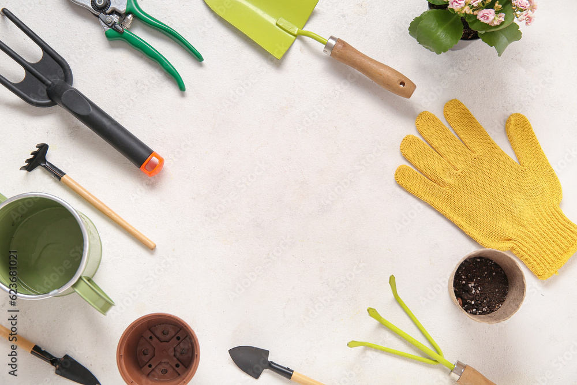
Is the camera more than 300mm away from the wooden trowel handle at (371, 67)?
Yes
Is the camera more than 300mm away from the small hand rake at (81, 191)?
Yes
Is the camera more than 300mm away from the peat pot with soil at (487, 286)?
Yes
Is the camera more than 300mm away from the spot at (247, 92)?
Yes
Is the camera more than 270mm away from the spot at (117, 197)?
Yes
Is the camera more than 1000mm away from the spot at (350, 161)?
No
